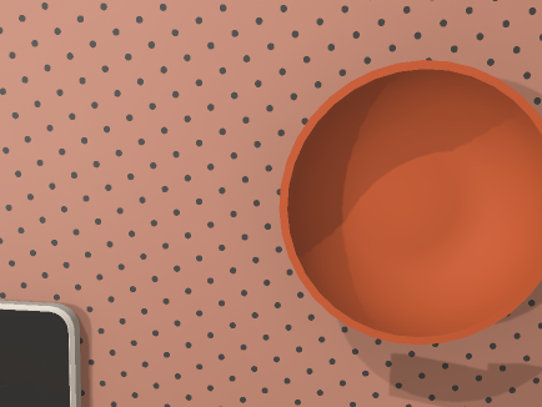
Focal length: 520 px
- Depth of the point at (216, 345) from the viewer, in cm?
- 22.7 centimeters
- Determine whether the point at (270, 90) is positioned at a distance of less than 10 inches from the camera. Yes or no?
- yes
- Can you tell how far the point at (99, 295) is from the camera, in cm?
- 23.0 centimeters
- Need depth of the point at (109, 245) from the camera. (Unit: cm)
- 22.8 centimeters
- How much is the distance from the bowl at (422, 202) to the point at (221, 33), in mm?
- 108 millimeters
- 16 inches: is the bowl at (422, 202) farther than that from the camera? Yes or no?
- no
